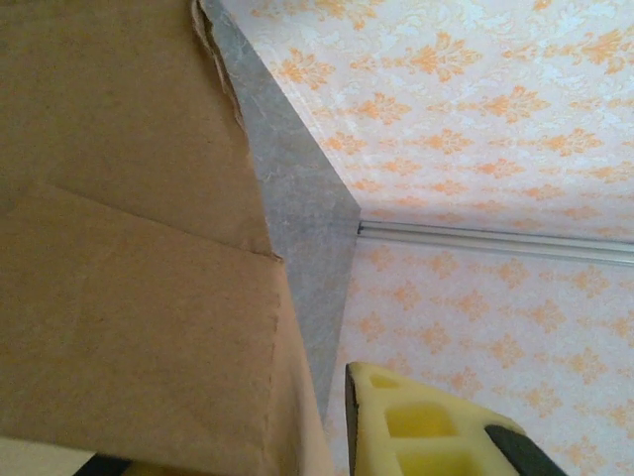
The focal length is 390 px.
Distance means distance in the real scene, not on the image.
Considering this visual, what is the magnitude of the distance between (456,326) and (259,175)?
0.525 m

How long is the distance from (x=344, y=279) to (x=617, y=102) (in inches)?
17.42

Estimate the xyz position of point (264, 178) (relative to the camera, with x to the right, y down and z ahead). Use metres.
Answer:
(-0.046, -0.060, 0.384)

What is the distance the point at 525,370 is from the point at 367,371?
720mm

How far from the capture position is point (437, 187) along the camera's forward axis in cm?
58.1

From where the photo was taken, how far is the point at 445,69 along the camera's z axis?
13.01 inches

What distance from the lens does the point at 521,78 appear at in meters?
0.324

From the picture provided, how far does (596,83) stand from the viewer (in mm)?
315

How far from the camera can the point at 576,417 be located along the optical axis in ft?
2.058

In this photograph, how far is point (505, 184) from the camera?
53.2cm

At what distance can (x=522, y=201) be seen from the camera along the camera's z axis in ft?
1.885

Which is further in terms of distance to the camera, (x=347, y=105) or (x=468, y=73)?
(x=347, y=105)

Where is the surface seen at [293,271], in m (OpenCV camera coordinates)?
(-0.022, 0.039, 0.474)

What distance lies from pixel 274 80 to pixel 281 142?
2.38 inches

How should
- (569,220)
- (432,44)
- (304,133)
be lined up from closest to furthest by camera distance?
(432,44), (304,133), (569,220)

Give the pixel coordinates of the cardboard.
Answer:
(119, 248)

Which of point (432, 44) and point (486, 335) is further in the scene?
point (486, 335)

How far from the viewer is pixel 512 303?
2.305 feet
